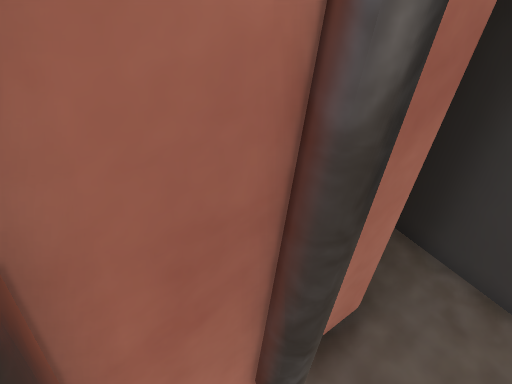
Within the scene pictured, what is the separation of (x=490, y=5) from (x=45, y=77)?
1.150 feet

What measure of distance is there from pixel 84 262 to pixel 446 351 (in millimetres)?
596

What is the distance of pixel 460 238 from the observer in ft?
2.303

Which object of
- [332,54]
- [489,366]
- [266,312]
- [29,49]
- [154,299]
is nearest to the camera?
[29,49]

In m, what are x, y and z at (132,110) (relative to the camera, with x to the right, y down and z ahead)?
(-0.053, -0.035, 0.175)

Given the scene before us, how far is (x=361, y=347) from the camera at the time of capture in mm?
612

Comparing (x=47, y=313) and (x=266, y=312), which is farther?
(x=266, y=312)

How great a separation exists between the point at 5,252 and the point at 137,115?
82mm

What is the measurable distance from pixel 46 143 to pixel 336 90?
0.151 metres

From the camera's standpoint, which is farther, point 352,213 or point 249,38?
point 352,213

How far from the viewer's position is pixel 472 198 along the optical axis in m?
0.657

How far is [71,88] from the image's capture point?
0.501ft

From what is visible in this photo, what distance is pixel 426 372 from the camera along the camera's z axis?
0.591 metres

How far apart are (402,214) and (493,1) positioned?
498 millimetres

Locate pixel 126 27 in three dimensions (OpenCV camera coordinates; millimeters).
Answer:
(-49, -62, 153)

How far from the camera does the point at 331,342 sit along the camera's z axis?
614 millimetres

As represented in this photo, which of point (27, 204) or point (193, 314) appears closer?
point (27, 204)

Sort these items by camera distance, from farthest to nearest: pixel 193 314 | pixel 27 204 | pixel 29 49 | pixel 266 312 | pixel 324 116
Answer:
pixel 266 312 → pixel 193 314 → pixel 324 116 → pixel 27 204 → pixel 29 49

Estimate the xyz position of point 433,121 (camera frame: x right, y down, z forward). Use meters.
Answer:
(0.176, -0.070, 0.401)

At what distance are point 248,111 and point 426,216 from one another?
24.17 inches

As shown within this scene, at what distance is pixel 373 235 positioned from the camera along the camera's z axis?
484 millimetres

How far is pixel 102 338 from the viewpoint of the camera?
0.255m

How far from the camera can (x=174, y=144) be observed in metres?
0.201
